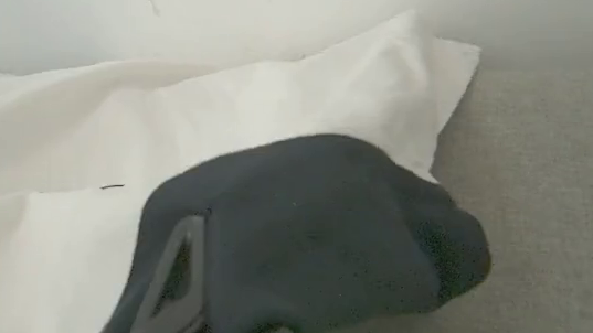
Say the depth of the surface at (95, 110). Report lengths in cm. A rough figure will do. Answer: 32 cm.
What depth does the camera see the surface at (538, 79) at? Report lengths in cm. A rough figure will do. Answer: 31 cm.
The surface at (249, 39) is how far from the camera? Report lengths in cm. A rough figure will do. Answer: 45 cm.
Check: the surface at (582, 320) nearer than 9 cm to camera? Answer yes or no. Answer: No.
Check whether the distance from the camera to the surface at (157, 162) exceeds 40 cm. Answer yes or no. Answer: No.
